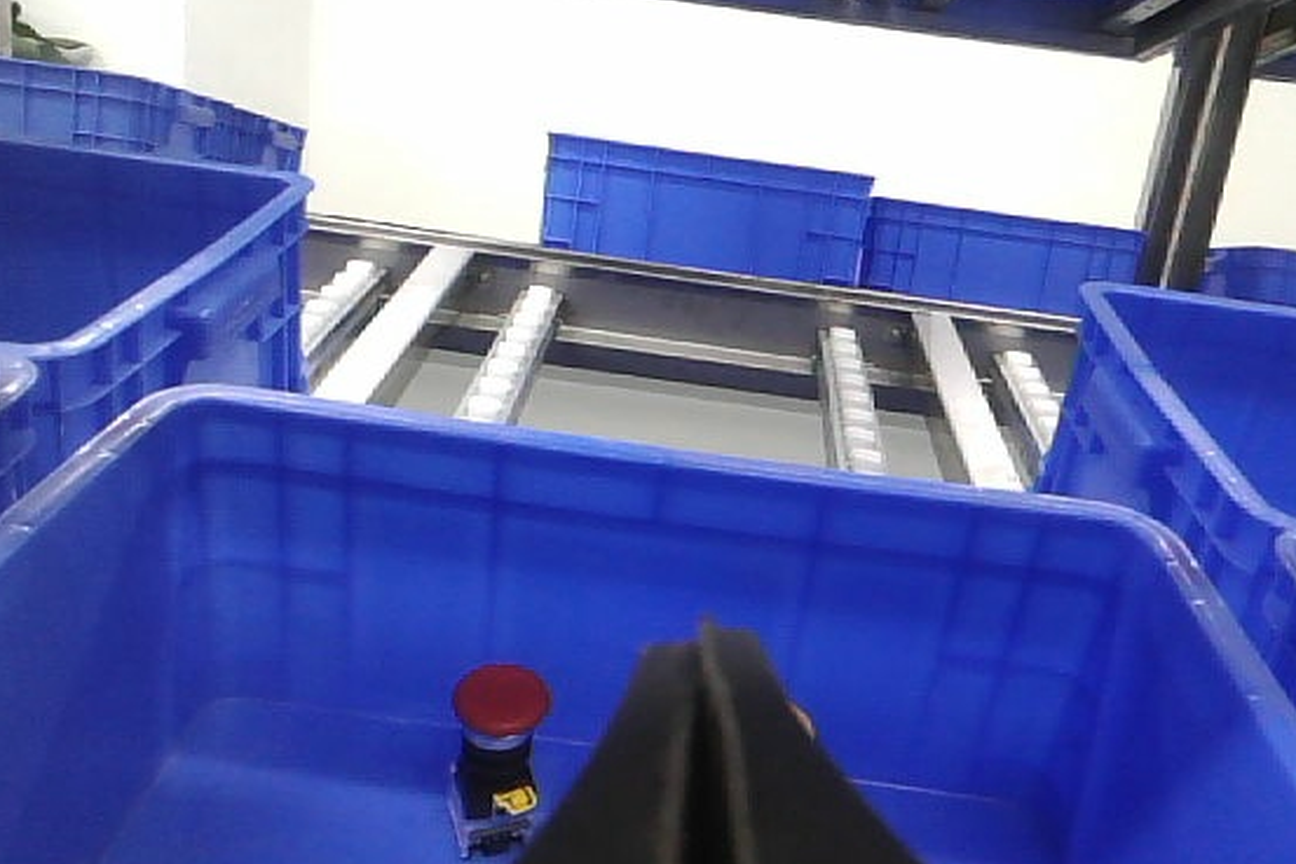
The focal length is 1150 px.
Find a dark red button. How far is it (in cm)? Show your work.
Pixel: (500, 698)
Endpoints: (453, 701), (549, 701)
Size in pixels = 549 − 453 = 96 px
Real size ≈ 3.8 cm
Depth = focal length × real size / size in pixels = 1150 × 3.8 / 96 = 45.5 cm
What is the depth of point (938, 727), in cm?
53.2
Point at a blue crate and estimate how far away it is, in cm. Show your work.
Pixel: (619, 200)
Endpoints: (546, 189), (862, 233)
Size in pixels = √((862 − 546)² + (233 − 189)²) = 319 px
Real size ≈ 41.6 cm
Depth = focal length × real size / size in pixels = 1150 × 41.6 / 319 = 150.0 cm
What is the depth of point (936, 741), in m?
0.536
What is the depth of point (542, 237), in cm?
152.4
